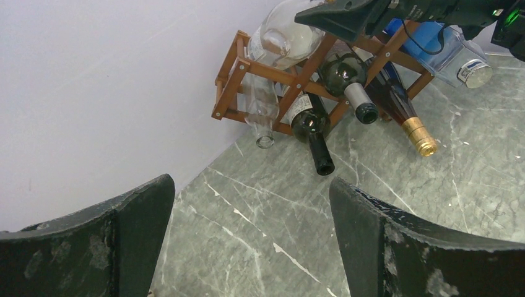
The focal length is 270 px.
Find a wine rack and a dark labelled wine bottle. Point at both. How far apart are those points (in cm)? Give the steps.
Wine rack: at (238, 65), depth ~ 43.0 cm
Dark labelled wine bottle: at (309, 117), depth ~ 48.1 cm
Difference in the image plane ~ 14.6 cm
Depth difference = 48.1 - 43.0 = 5.1 cm
Distance = sqrt(difference in the image plane**2 + depth difference**2) = sqrt(14.6**2 + 5.1**2) = 15.5 cm
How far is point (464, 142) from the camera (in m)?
0.45
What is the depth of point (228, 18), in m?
0.56
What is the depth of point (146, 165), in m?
0.56
